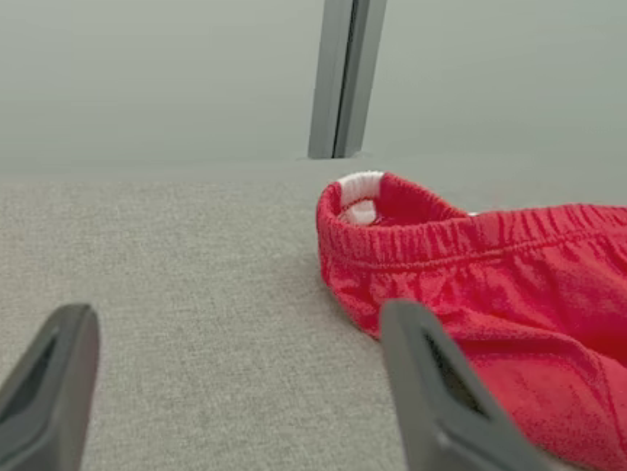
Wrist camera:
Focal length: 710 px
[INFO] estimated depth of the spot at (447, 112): 32.1 in
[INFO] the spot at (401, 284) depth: 10.6 in
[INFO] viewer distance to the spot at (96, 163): 27.8 in
